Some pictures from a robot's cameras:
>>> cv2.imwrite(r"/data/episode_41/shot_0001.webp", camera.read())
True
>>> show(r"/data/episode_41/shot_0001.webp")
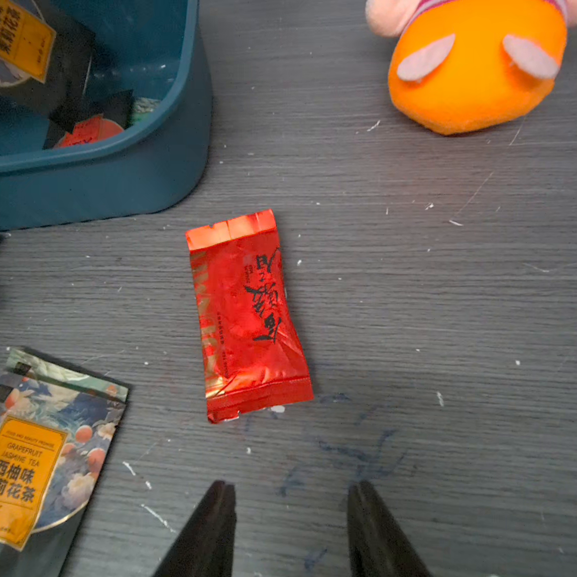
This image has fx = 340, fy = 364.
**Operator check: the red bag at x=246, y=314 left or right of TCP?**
Left

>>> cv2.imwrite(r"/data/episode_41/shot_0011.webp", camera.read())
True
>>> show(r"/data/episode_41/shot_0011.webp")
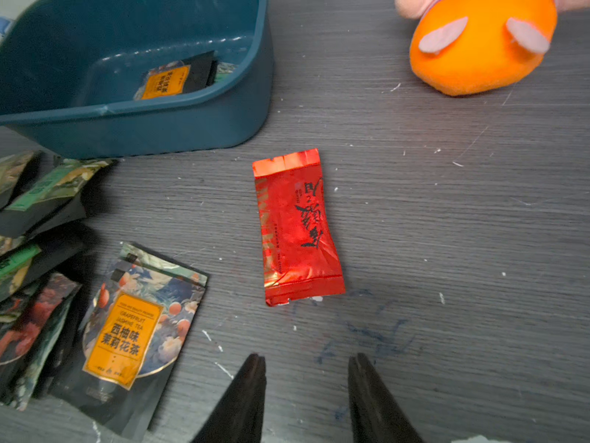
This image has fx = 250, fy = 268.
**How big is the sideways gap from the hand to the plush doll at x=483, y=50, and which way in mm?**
Right by 112 millimetres

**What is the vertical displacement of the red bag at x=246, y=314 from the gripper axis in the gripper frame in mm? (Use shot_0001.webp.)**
Up by 4 millimetres

